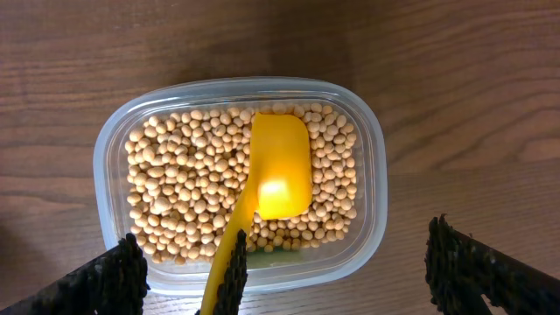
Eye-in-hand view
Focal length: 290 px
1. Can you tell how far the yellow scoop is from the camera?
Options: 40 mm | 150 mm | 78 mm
150 mm
